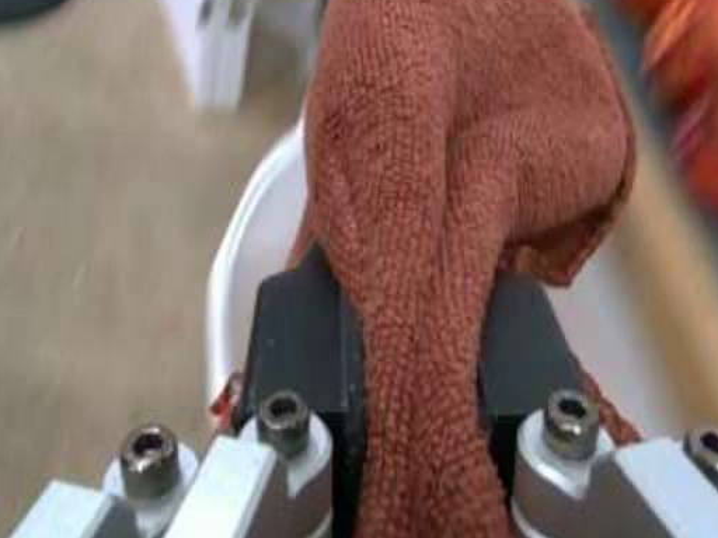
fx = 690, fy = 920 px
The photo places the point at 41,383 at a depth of 96.4 cm.
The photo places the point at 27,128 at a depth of 121.7 cm.
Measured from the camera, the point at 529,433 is 9.3 cm away.
